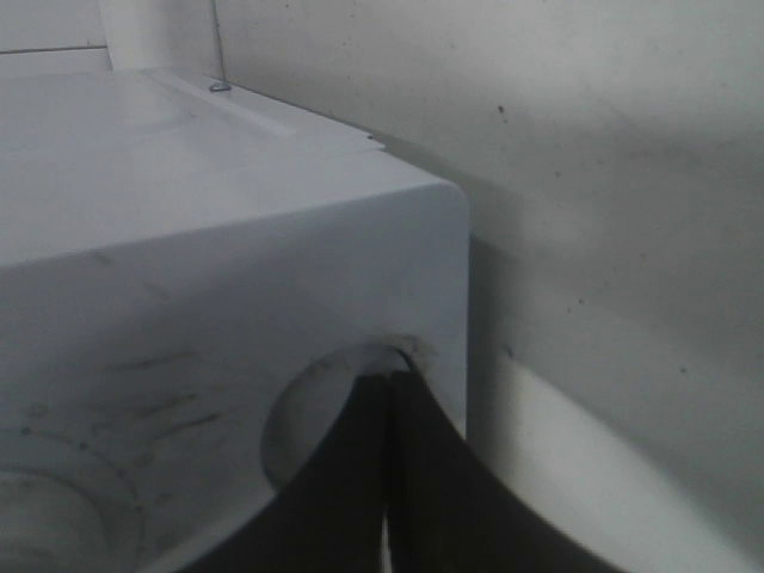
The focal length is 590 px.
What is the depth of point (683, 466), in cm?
10.5
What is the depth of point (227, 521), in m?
0.110
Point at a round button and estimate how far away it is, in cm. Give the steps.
Position in the image: (313, 419)
Endpoints: (261, 458), (387, 342)
Apparent size = √((387 - 261)² + (458 - 342)²) = 171 px
Physical size ≈ 3.1 cm
Depth = focal length · physical size / apparent size = 590 · 3.1 / 171 = 10.7 cm
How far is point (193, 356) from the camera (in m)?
0.096
